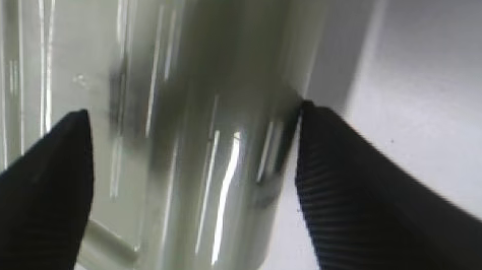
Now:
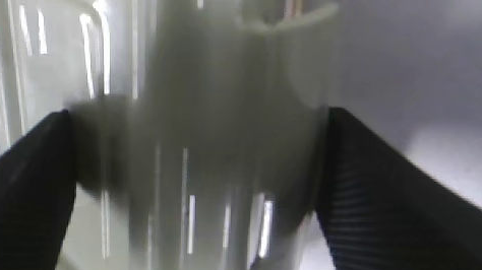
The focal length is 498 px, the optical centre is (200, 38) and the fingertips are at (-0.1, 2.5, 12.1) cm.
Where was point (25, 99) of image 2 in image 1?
[28, 56]
